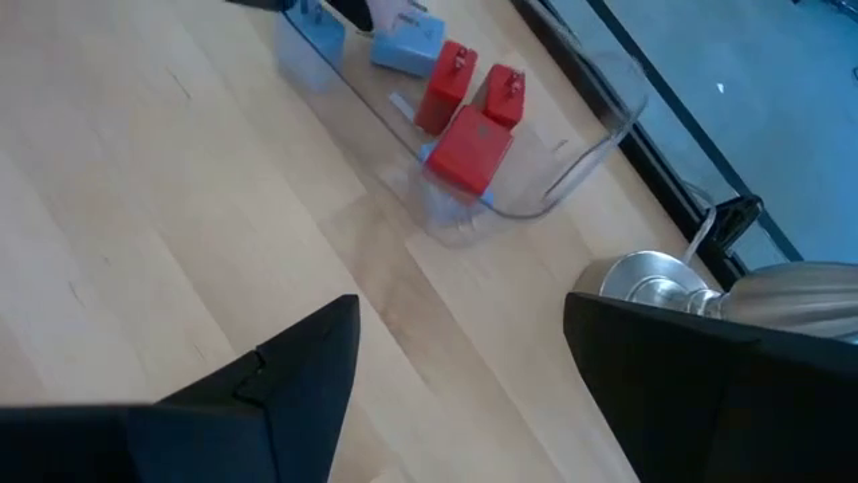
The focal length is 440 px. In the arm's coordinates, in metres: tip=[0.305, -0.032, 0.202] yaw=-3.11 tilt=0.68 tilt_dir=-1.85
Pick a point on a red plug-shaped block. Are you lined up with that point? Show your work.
Red plug-shaped block: pixel (469, 153)
Where the gripper would land if it went straight down: (367, 346)
Error right in the image ≈ 0.061 m
Error up in the image ≈ 0.132 m
Image right, in the arm's axes = (cos(yaw), sin(yaw)) = (cos(-3.11), sin(-3.11)) = (-1.000, -0.032)
Image up, in the arm's axes = (-sin(yaw), cos(yaw)) = (0.032, -1.000)
Move = error right × image right + error up × image up = 0.061 × (-1.000, -0.032) + 0.132 × (0.032, -1.000) = (-0.057, -0.134) m
Target = tip + move = (0.305, -0.032) + (-0.057, -0.134) = (0.248, -0.166) m
Distance to move = √((-0.057)² + (-0.134)²) = 0.146 m
Lined up (within 0.02 m)? 0.146 ≥ 0.02, so no
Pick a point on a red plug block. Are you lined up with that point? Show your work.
Red plug block: pixel (457, 59)
Where the gripper would land if it went straight down: (367, 346)
Error right in the image ≈ 0.052 m
Error up in the image ≈ 0.205 m
Image right, in the arm's axes = (cos(yaw), sin(yaw)) = (cos(-3.11), sin(-3.11)) = (-1.000, -0.032)
Image up, in the arm's axes = (-sin(yaw), cos(yaw)) = (0.032, -1.000)
Move = error right × image right + error up × image up = 0.052 × (-1.000, -0.032) + 0.205 × (0.032, -1.000) = (-0.045, -0.207) m
Target = tip + move = (0.305, -0.032) + (-0.045, -0.207) = (0.260, -0.239) m
Distance to move = √((-0.045)² + (-0.207)²) = 0.212 m
Lined up (within 0.02 m)? 0.212 ≥ 0.02, so no
